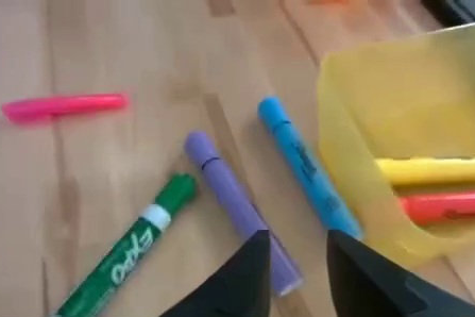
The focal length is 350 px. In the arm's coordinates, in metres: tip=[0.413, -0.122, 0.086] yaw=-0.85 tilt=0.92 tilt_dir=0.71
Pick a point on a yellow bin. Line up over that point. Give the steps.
Yellow bin: at (360, 86)
Where the gripper would land: (290, 315)
Gap right in the image ~ 0.050 m
Gap up in the image ~ 0.140 m
Image right, in the arm's axes = (cos(yaw), sin(yaw)) = (cos(-0.85), sin(-0.85)) = (0.660, -0.751)
Image up, in the arm's axes = (-sin(yaw), cos(yaw)) = (0.751, 0.660)
Move = gap right * image right + gap up * image up = 0.050 * (0.660, -0.751) + 0.140 * (0.751, 0.660) = (0.138, 0.055) m
Target = tip + move = (0.413, -0.122) + (0.138, 0.055) = (0.551, -0.067) m
Distance to move = sqrt(0.138**2 + 0.055**2) = 0.149 m
Lined up before the move (within 0.02 m)? 0.149 >= 0.02, so no
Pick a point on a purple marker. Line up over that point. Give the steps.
Purple marker: at (240, 213)
Where the gripper would land: (290, 315)
Gap right in the image ~ -0.029 m
Gap up in the image ~ 0.055 m
Image right, in the arm's axes = (cos(yaw), sin(yaw)) = (cos(-0.85), sin(-0.85)) = (0.660, -0.751)
Image up, in the arm's axes = (-sin(yaw), cos(yaw)) = (0.751, 0.660)
Move = gap right * image right + gap up * image up = -0.029 * (0.660, -0.751) + 0.055 * (0.751, 0.660) = (0.022, 0.058) m
Target = tip + move = (0.413, -0.122) + (0.022, 0.058) = (0.435, -0.064) m
Distance to move = sqrt(0.022**2 + 0.058**2) = 0.062 m
Lined up before the move (within 0.02 m)? 0.062 >= 0.02, so no
